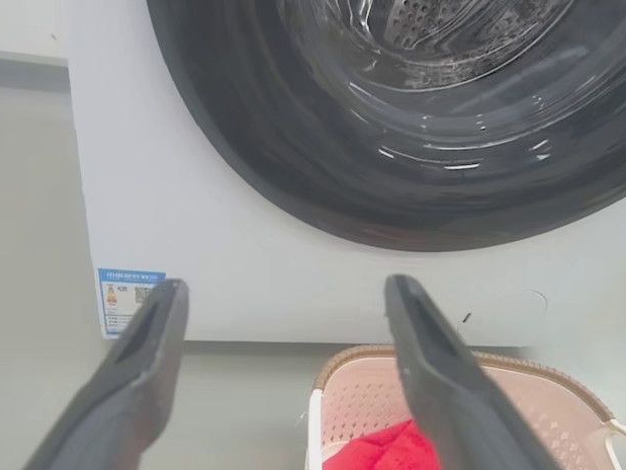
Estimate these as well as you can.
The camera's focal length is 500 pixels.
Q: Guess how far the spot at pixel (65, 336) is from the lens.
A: ~59.7 centimetres.
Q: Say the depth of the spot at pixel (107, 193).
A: ~45.0 centimetres.
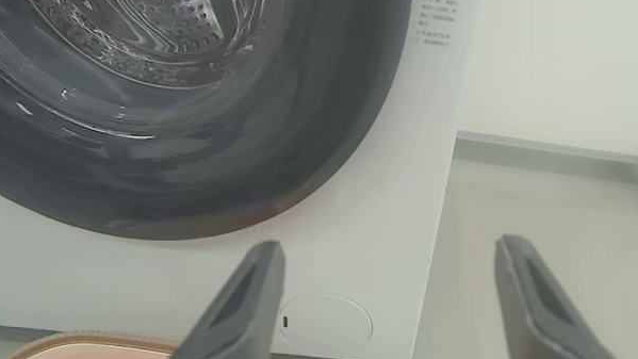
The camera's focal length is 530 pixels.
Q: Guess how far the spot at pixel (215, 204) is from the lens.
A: ~51.0 centimetres.
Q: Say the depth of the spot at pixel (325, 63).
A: ~42.0 centimetres.
